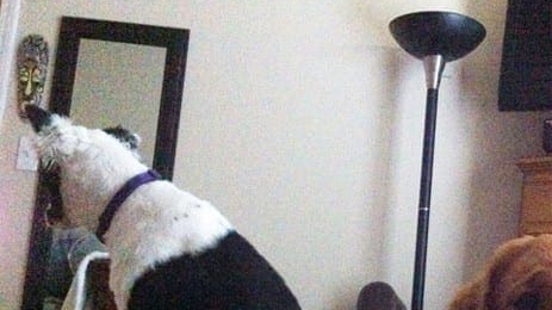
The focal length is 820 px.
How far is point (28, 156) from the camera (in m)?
3.064
